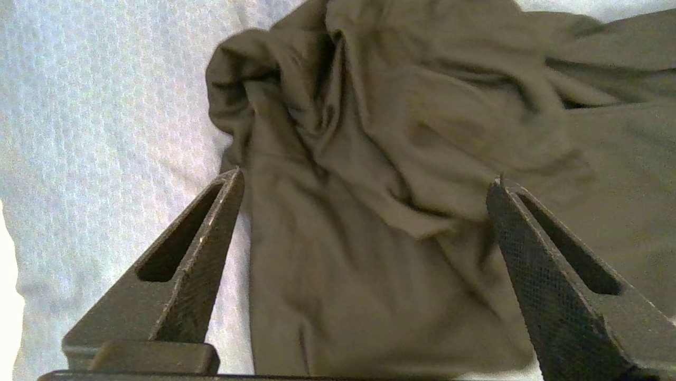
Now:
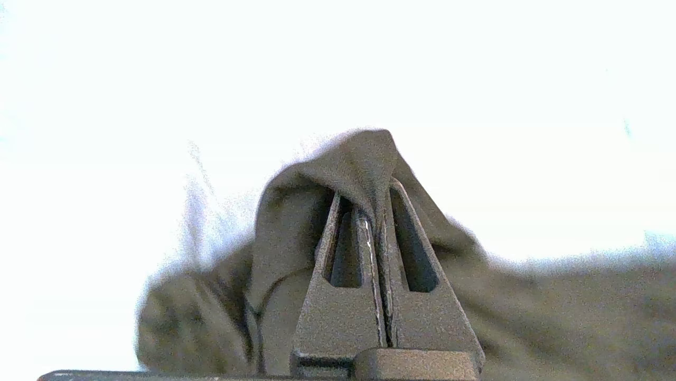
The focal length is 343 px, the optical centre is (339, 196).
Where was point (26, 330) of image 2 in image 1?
[95, 122]
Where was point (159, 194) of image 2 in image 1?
out of view
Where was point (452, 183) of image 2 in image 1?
out of view
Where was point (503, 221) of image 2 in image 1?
out of view
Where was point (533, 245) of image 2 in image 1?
out of view
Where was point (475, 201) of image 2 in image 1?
out of view
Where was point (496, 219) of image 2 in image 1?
out of view
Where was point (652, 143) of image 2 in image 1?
out of view
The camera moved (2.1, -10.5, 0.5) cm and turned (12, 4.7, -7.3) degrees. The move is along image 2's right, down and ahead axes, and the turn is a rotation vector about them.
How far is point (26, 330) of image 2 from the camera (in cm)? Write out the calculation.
Same point in image 1: (95, 122)
Lens distortion: small
Corrected for the turn = (95, 122) rotated by (-12, -4.7, 7.3) degrees = (67, 160)
Parallax in y = 160 - 330 = -170 px
Pixels from centre = 160 - 196 = -36 px
Depth = (focal length * move down - pixels from centre * move ahead) / parallax = (343 * (-10.5) - (-36) * 0.5) / (-170) = (-3601.5 - (-18)) / (-170) = -3583.5 / (-170) = 21.1 cm
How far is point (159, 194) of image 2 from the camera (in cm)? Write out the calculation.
Same point in image 1: out of view, so can't triangulate
Depth ≈ 23.9 cm
